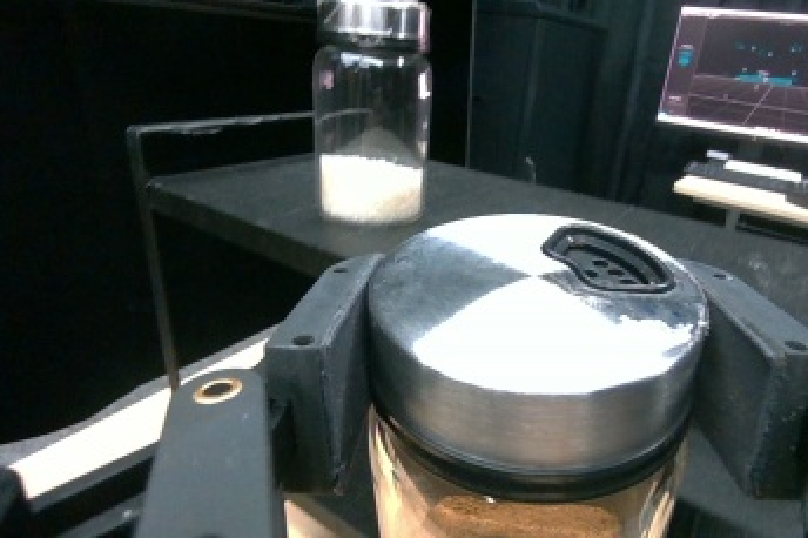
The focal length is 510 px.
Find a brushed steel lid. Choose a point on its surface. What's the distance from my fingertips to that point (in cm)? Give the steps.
Where the fingertips would meet: pixel (519, 295), depth ~ 11.2 cm
Brushed steel lid: pixel (539, 315), depth ~ 8.0 cm
Ahead = object depth - fingertip depth = 8.0 - 11.2 = -3.2 cm
Right of the fingertips ~ 0.0 cm
Down from the fingertips ~ 0.1 cm
Straight-line distance = sqrt(ahead**2 + right**2 + down**2) = sqrt((-3.2)**2 + 0.0**2 + 0.1**2) = 3.2 cm
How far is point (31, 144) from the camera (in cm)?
92.2
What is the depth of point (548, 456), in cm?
7.0
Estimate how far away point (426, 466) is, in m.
0.076
